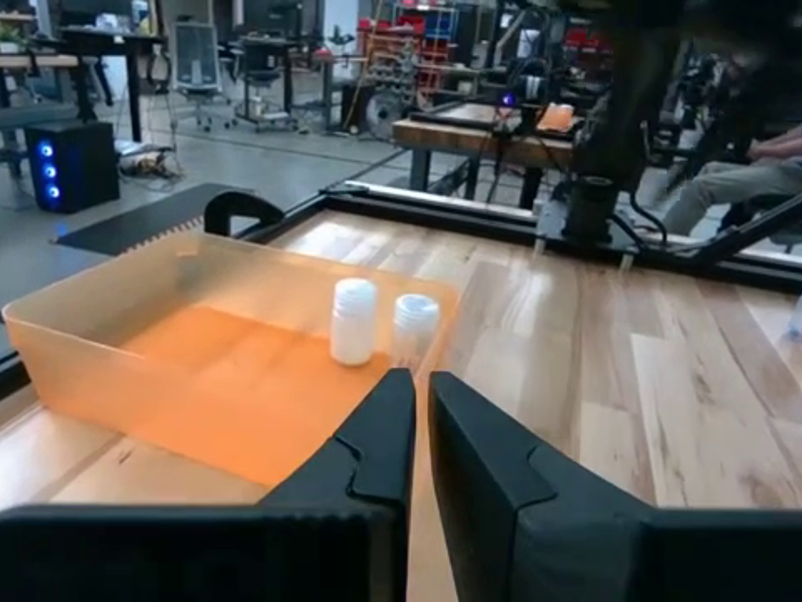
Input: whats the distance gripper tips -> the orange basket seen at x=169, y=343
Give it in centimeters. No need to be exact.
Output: Approximately 37 cm
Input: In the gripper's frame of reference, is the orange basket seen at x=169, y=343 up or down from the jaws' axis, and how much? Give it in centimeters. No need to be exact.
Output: Down 12 cm
